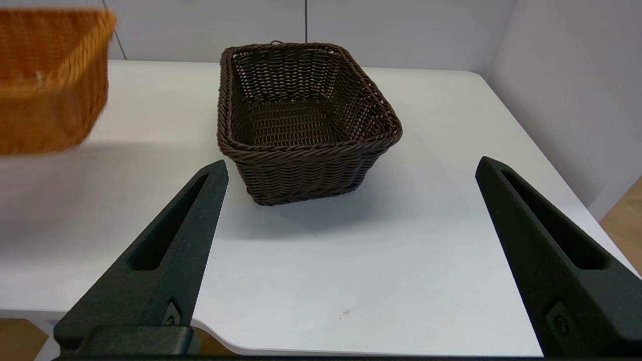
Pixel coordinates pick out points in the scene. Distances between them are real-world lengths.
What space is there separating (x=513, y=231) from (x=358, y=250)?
0.809ft

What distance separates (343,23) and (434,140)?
325 mm

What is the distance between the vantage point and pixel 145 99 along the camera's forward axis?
0.608 meters

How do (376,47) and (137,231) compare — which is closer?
(137,231)

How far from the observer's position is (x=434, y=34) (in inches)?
26.27

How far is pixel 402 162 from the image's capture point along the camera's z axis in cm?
46.3

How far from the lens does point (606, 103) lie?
0.410 meters

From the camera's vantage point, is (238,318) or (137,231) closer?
(238,318)

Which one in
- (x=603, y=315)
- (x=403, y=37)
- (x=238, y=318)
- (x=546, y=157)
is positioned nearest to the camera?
(x=603, y=315)

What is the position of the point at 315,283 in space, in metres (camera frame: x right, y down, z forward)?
(-0.006, 0.095, 0.306)

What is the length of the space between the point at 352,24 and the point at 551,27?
0.346 meters

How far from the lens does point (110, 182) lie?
41.7 centimetres

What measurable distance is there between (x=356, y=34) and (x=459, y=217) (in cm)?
46.6

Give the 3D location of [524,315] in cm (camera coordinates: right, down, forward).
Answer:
(17.9, 11.7, 28.3)

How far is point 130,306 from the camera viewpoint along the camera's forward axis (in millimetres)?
67

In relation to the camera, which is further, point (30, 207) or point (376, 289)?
point (30, 207)

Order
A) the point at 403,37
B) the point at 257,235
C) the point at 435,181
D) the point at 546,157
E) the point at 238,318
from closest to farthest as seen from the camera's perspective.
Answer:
1. the point at 238,318
2. the point at 257,235
3. the point at 435,181
4. the point at 546,157
5. the point at 403,37

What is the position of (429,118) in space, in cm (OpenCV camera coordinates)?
(18.8, -11.2, 56.6)

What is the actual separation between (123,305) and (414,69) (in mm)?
757

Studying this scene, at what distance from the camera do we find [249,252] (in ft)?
1.095

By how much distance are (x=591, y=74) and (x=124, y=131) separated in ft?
2.262

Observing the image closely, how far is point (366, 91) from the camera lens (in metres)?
0.427

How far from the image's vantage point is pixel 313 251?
33.5 cm
